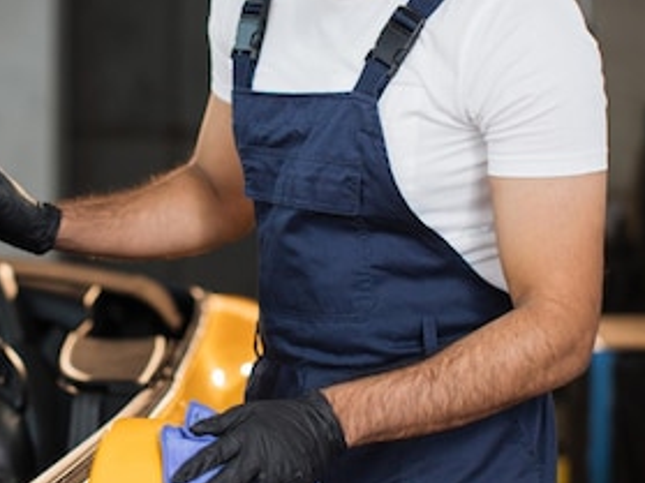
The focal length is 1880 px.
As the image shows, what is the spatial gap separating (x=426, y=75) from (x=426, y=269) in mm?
211

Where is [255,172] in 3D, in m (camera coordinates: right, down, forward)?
(-0.07, -0.08, 2.09)

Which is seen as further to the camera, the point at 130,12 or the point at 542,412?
the point at 130,12

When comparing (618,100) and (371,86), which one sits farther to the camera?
(618,100)

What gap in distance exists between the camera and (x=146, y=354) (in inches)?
113

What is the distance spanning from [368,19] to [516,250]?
1.01 feet

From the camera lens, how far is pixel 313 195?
6.63 feet

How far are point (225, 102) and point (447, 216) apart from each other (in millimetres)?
393

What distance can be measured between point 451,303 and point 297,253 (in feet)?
0.58

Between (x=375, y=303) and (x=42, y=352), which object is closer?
(x=375, y=303)

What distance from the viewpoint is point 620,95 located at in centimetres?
1105

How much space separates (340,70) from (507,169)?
0.76 ft

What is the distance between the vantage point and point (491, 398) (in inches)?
75.8

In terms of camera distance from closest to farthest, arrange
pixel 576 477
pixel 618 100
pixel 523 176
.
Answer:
1. pixel 523 176
2. pixel 576 477
3. pixel 618 100

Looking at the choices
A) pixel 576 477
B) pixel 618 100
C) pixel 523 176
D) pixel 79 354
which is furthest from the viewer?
pixel 618 100

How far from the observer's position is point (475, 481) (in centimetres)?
205

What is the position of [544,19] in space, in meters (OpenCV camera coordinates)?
(0.23, -0.23, 1.96)

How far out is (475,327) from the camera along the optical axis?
2.07 m

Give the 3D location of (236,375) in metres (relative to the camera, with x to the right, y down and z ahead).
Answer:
(-0.13, 0.21, 2.90)

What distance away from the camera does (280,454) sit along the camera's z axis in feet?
5.72

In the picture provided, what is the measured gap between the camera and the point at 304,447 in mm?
1768

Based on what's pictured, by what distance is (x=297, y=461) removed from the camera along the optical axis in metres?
1.75

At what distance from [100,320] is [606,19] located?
28.0 feet
